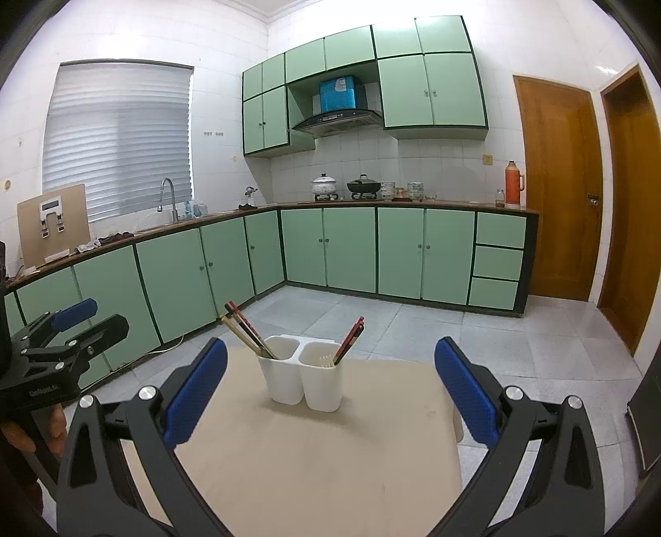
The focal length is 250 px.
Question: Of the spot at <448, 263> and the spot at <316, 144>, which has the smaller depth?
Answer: spot at <448, 263>

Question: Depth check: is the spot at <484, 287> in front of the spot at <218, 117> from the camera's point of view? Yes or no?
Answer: Yes

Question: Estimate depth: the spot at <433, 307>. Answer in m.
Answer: 1.84

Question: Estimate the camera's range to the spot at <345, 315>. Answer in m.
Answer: 1.84

